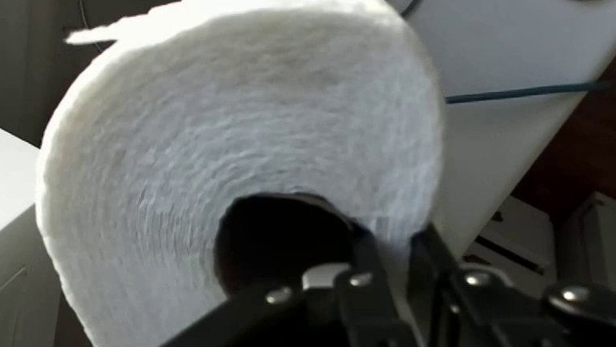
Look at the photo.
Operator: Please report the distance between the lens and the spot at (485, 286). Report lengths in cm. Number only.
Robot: 12.6
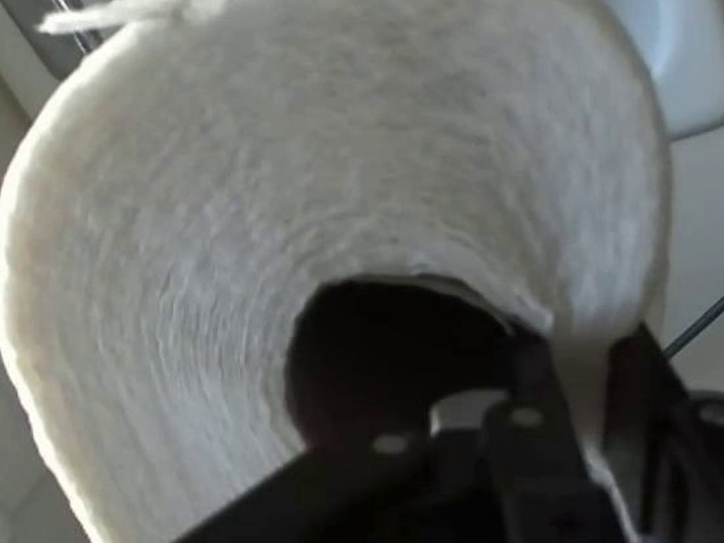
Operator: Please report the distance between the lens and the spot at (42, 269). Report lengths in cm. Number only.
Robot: 14.2
